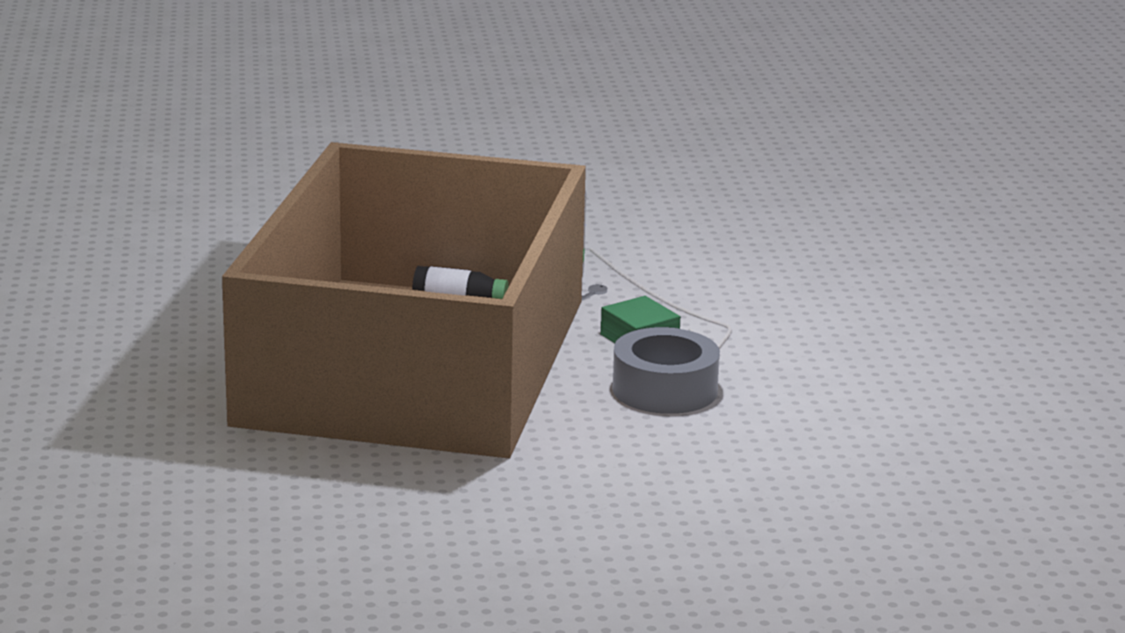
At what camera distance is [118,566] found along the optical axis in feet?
7.325

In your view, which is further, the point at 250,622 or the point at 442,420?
the point at 442,420

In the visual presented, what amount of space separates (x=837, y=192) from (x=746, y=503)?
863 millimetres

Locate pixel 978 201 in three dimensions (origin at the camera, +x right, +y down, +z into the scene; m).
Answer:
(0.541, -0.149, 3.126)

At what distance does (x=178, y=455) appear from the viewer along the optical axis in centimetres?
243.4

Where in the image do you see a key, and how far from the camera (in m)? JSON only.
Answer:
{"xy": [595, 290], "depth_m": 2.827}

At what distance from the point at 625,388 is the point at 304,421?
344 mm

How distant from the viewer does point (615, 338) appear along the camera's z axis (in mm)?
2697

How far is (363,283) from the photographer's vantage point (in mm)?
2829

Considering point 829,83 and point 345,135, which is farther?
point 829,83

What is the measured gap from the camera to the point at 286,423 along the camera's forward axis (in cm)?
247.9

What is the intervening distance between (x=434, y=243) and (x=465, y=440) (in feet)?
1.341

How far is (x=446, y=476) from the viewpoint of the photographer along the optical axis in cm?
240.8

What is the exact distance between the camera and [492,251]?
2.784 meters

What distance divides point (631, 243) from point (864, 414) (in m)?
0.513

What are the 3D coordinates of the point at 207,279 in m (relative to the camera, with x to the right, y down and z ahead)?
(-0.418, -0.044, 2.837)

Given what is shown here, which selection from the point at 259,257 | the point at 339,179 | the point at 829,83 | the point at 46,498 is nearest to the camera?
the point at 46,498

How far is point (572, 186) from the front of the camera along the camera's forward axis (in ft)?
8.769
